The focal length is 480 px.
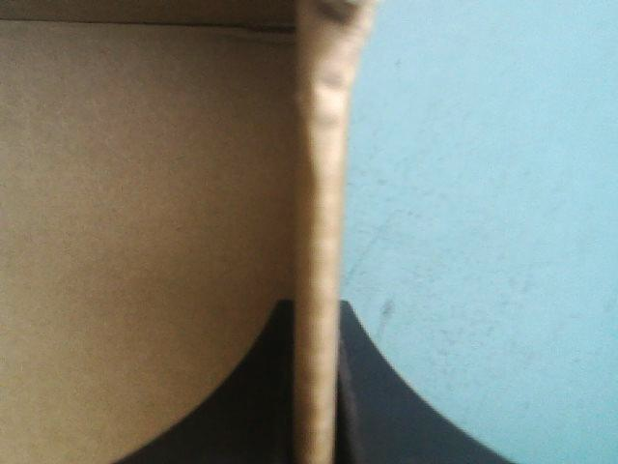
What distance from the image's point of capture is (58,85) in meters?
0.142

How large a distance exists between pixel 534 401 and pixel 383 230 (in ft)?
0.479

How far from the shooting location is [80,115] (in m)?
0.144

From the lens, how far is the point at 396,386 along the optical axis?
0.082 meters

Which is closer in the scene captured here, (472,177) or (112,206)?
(112,206)

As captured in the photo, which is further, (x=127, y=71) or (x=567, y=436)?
(x=567, y=436)

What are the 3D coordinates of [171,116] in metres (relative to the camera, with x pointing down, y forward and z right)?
(-0.028, 0.145, -0.041)

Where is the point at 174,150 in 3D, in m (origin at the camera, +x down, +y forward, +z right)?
(-0.018, 0.147, -0.041)

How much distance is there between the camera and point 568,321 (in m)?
0.304

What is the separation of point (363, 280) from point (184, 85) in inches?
6.84

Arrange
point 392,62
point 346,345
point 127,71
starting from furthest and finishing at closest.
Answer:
point 392,62 > point 127,71 > point 346,345

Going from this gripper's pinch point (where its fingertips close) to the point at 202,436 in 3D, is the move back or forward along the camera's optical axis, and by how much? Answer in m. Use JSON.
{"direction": "back", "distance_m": 0.058}

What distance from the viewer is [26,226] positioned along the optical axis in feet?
0.492

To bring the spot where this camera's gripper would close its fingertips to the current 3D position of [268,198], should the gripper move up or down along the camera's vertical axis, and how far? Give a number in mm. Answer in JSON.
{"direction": "up", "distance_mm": 36}

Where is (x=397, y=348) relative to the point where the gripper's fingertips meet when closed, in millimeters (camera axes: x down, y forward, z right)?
(51, 165, 52)

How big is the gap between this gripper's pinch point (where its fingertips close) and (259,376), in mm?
40

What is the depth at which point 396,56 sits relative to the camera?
0.913 ft

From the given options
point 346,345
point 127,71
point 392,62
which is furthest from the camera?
point 392,62

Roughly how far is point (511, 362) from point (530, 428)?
0.044 meters

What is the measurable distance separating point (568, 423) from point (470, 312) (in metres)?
0.099

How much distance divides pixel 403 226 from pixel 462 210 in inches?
1.51

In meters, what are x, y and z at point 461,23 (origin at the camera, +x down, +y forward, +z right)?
(-0.110, 0.283, 0.090)

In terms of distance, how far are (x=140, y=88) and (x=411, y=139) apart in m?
0.179

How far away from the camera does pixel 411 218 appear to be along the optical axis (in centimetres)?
28.5

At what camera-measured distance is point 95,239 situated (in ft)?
0.496

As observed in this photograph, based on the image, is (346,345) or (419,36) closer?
(346,345)

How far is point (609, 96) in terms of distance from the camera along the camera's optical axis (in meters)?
0.301
